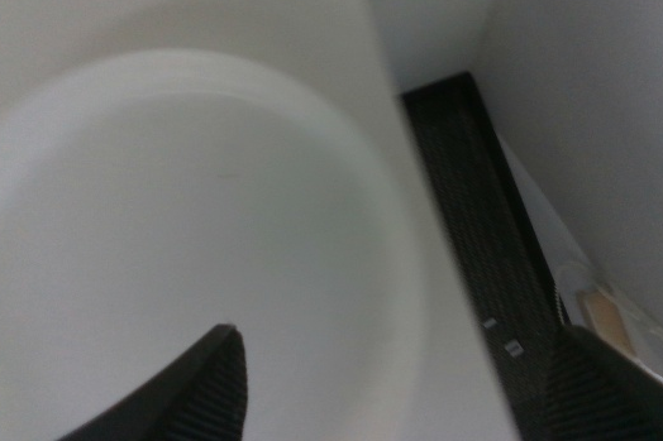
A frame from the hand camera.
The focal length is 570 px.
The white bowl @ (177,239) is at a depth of 0.22 m.
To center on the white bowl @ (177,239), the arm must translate left.
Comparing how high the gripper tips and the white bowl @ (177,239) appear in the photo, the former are lower.
